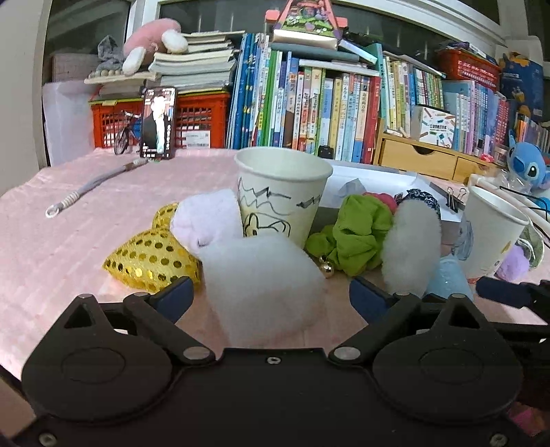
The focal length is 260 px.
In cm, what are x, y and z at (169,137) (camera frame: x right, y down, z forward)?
(-21.9, -16.8, 49.3)

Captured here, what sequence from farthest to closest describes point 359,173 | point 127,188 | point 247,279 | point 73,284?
1. point 359,173
2. point 127,188
3. point 73,284
4. point 247,279

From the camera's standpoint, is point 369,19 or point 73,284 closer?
point 73,284

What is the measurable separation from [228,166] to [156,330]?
420 millimetres

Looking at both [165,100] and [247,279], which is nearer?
[247,279]

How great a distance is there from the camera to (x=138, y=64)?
1.429 feet

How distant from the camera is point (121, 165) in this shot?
444 millimetres

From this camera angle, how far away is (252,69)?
0.506 metres

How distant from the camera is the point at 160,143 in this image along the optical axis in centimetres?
49.3

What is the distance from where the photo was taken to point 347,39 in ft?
1.804

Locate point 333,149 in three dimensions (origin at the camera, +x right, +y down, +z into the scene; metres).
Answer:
(0.153, -0.171, 0.628)

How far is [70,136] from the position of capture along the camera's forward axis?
0.454 m

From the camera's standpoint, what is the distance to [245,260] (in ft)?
0.462

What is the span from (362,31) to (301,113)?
0.424 meters

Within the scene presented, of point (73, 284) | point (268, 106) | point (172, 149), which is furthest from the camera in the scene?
point (268, 106)

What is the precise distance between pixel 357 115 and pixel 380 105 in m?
0.072

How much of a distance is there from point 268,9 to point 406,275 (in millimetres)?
874

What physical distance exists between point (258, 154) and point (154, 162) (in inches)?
13.77

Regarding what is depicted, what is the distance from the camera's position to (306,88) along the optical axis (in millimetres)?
556

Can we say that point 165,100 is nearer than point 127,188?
No

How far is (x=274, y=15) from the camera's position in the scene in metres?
0.532

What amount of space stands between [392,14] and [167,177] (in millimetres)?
823

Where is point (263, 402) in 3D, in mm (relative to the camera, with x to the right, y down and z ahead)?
(-2, 39, 44)
